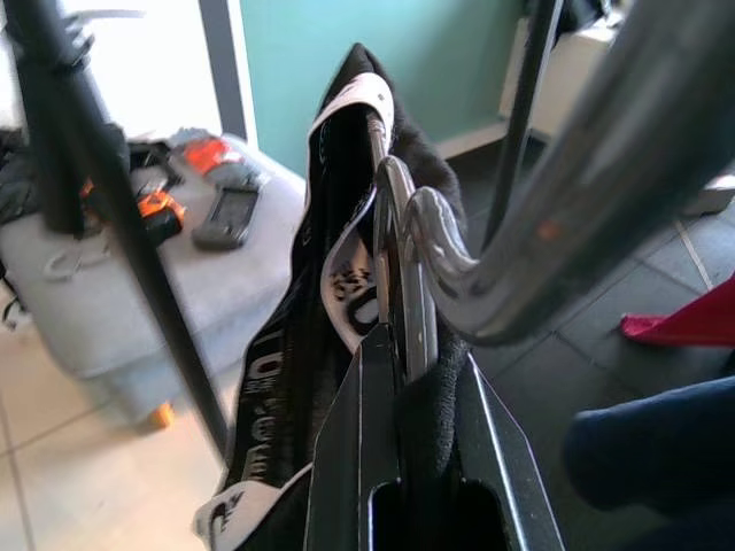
the spot at pixel 579,116 z distance from camera (centimeters) = 6.2
the spot at pixel 245,75 camera distance (centimeters) = 109.4
the spot at pixel 30,466 distance from viewpoint (centimeters) = 83.0
